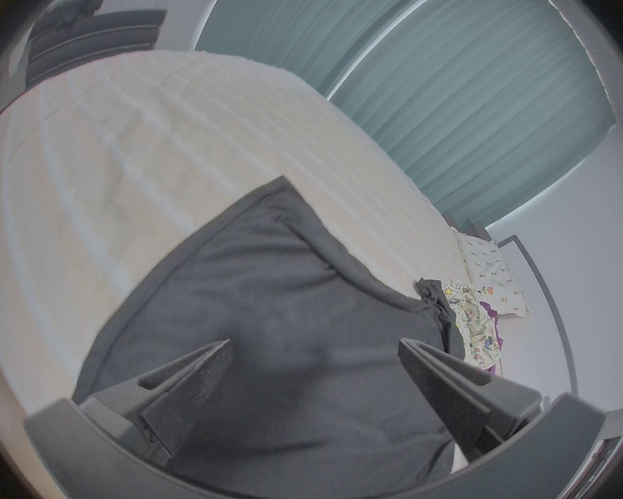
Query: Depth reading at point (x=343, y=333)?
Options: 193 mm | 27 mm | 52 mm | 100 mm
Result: 193 mm
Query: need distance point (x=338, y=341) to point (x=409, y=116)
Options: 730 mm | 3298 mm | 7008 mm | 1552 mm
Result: 1552 mm
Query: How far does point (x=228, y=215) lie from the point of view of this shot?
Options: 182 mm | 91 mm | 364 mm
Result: 182 mm
